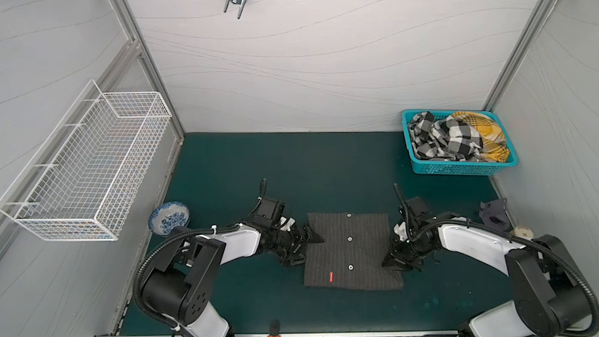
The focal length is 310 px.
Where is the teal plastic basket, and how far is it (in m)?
(420, 167), 1.070 m
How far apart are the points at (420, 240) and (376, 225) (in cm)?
26.7
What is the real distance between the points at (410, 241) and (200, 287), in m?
0.52
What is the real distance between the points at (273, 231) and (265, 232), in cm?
10.2
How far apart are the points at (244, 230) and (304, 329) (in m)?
0.34
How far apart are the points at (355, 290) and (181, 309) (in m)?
0.52
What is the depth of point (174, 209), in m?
0.97
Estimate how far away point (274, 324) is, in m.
0.80
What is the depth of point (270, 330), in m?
0.79
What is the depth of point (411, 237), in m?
0.78
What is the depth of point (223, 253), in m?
0.51
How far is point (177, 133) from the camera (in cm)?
124.6
